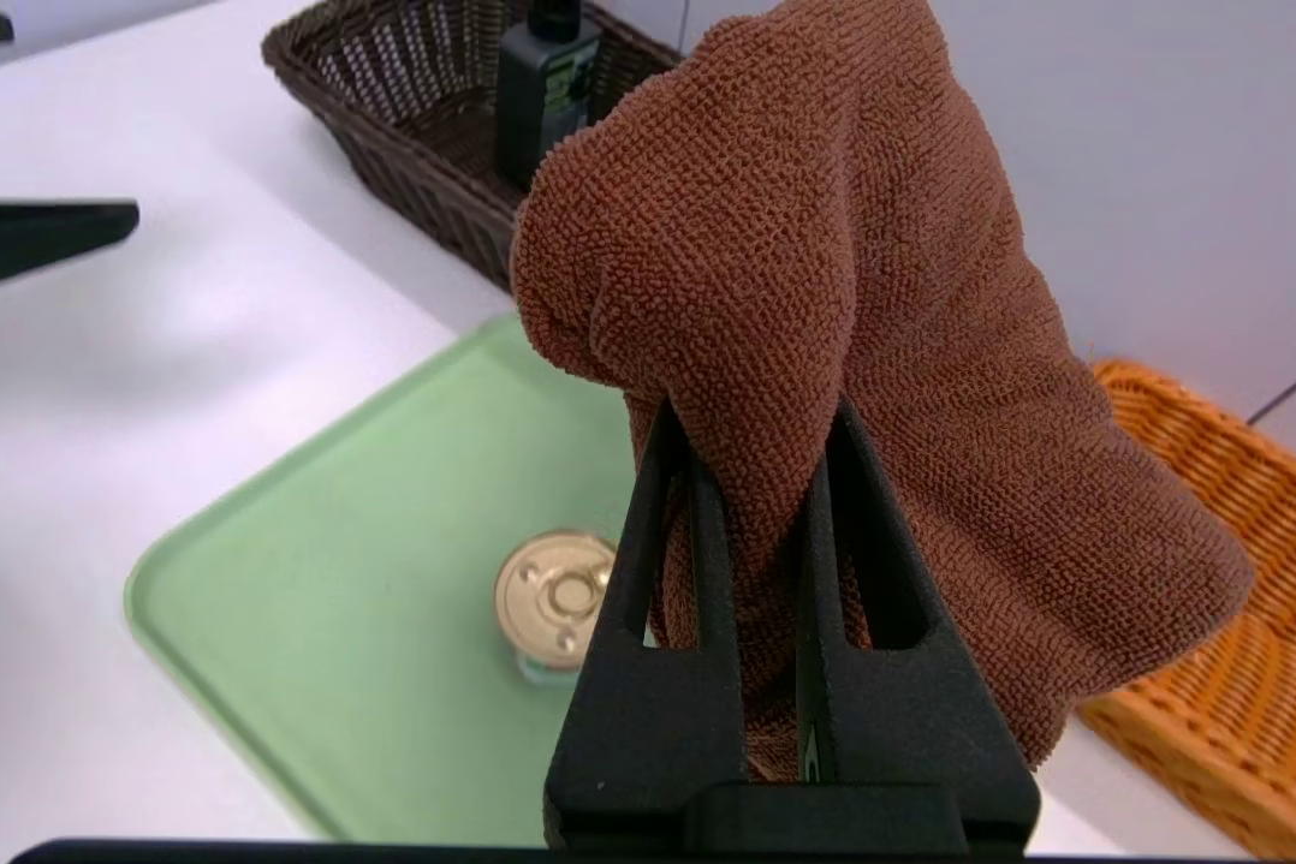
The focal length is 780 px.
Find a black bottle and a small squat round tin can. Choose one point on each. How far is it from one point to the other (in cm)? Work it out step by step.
Black bottle: at (551, 43), depth ≈ 46.7 cm
Small squat round tin can: at (556, 572), depth ≈ 35.7 cm
Offset in the image plane ≈ 30.0 cm
Depth offset = 46.7 − 35.7 = 11.0 cm
Total distance = √(offset in the image plane² + depth offset²) = √(30.0² + 11.0²) = 32.0 cm
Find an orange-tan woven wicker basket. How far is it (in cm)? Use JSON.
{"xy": [1282, 728], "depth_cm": 40.2}
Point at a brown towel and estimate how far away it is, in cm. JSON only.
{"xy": [770, 266], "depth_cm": 9.4}
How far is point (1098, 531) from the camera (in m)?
0.118
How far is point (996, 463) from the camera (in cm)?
12.5
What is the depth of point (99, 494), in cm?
38.3
